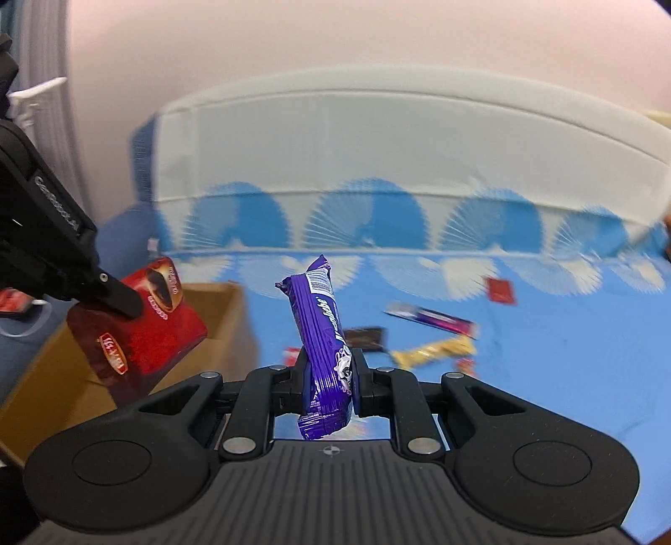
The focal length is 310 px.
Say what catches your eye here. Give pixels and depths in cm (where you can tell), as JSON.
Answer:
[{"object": "box", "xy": [227, 310]}, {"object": "purple chocolate bar", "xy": [321, 336], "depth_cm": 13.4}]

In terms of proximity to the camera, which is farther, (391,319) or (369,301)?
(369,301)

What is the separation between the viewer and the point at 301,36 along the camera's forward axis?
60.4 cm

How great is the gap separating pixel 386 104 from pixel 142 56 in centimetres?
75.3

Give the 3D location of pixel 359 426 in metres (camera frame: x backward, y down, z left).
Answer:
(-0.355, 0.179, -0.031)

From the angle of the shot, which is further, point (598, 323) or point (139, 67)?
point (139, 67)

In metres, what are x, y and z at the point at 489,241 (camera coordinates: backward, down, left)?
(-0.647, -0.089, -0.351)

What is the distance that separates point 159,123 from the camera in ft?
1.99

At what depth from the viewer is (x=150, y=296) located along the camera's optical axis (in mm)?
196

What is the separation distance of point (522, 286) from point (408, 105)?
0.44 metres

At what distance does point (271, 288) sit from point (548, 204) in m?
0.65

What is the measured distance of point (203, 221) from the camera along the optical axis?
2.237 feet

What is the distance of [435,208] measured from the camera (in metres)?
0.64

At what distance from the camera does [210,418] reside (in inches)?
2.96

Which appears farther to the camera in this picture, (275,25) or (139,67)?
(139,67)

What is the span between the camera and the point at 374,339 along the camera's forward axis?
475 millimetres

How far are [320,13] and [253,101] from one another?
0.31 m

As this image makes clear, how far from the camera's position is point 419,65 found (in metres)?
0.54
